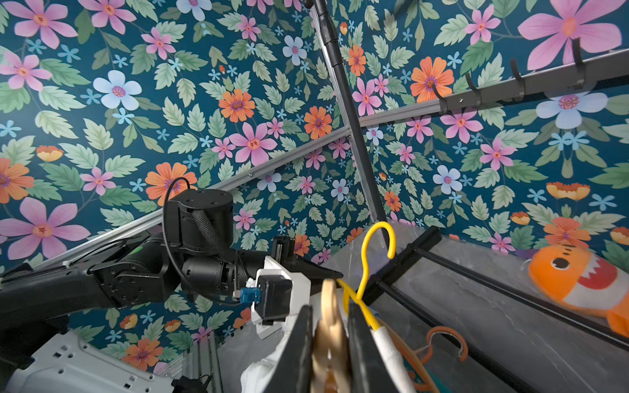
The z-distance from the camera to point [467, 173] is 0.581 m.
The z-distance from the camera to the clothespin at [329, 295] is 0.083 m.
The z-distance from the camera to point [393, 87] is 0.653 m.
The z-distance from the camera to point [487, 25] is 0.416 m.
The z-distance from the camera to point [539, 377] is 0.351 m.
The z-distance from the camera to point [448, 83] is 0.519 m.
